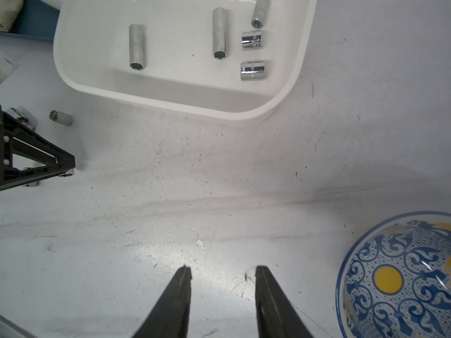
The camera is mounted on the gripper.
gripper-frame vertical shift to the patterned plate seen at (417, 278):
6.6 centimetres down
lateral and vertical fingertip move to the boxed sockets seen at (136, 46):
11.2 centimetres to the left, 11.0 centimetres up
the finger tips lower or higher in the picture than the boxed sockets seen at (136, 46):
lower
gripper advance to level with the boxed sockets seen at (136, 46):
21.3 centimetres
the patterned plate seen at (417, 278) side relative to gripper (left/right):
right
